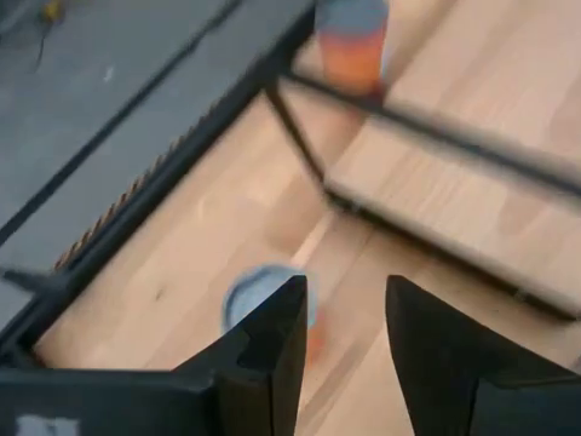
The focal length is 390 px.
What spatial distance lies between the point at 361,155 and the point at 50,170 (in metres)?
1.576

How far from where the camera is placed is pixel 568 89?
0.932 feet

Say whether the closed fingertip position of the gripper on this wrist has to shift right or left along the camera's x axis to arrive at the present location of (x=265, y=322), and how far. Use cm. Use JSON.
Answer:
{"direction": "left", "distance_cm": 2.0}

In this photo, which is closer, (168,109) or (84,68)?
(168,109)

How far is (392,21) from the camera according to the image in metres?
0.418

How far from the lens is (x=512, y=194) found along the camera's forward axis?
0.853 ft

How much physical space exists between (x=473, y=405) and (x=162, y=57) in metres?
1.874

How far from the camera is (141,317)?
33.1 cm

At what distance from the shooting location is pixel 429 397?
75mm

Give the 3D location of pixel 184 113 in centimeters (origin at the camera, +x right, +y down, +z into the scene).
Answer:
(-40.7, -40.3, 153.4)

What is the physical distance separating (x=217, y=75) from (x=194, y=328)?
1457 millimetres

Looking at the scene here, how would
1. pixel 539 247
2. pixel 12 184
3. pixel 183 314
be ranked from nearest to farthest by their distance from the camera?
pixel 539 247
pixel 183 314
pixel 12 184

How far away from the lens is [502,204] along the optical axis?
25.9 cm

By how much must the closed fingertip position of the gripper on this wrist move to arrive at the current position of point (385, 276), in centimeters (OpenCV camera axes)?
(5.8, 2.5, 19.0)

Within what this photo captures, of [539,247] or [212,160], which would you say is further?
[212,160]

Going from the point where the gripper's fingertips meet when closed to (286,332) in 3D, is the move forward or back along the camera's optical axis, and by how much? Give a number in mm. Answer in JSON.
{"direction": "back", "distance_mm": 37}

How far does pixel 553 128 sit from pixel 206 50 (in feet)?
5.401

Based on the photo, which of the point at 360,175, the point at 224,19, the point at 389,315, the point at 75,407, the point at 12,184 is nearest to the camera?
the point at 75,407

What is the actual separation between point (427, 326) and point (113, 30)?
2.170 m

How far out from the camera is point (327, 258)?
0.316 m

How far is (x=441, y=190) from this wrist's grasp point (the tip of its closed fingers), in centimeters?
19.3

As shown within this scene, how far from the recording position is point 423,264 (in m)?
0.297

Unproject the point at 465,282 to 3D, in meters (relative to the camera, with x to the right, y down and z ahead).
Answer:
(0.130, 0.048, 0.283)

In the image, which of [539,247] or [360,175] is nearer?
[539,247]

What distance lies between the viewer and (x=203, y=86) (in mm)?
1579

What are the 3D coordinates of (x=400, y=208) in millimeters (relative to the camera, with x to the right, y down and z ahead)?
(78, -6, 276)

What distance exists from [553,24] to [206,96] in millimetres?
1391
